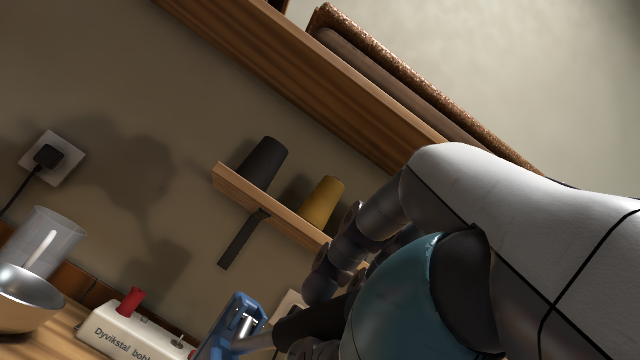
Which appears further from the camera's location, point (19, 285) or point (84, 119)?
point (84, 119)

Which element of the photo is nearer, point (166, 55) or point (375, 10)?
point (166, 55)

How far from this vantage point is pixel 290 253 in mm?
836

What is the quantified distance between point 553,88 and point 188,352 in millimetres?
1146

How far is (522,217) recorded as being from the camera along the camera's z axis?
0.085 metres

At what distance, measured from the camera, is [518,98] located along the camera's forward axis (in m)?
1.053

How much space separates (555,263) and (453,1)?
114.3 cm

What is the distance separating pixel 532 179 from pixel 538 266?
29 mm

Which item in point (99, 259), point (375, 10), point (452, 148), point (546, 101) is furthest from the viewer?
point (546, 101)

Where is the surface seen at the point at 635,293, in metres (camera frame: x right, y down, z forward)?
(0.051, 0.018, 0.061)

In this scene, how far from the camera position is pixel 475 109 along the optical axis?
101.2 cm

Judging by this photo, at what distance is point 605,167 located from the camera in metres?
1.095

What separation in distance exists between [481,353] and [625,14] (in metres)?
1.559

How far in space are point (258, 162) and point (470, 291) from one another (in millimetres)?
640

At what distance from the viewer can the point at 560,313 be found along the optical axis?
0.221 ft

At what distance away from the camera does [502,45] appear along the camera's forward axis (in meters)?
1.066

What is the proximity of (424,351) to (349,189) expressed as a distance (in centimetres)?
79.9

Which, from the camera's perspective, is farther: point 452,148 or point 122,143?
point 122,143

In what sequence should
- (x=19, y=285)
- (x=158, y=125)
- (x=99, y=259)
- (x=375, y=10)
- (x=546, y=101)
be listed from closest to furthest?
(x=19, y=285) < (x=99, y=259) < (x=158, y=125) < (x=375, y=10) < (x=546, y=101)

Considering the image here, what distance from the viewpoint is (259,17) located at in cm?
64.8

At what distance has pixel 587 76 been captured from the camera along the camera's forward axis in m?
1.128

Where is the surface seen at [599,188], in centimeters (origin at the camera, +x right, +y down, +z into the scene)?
(79.6, 2.4, 107.9)

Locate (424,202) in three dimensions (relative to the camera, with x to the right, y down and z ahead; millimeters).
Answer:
(35, 8, 127)
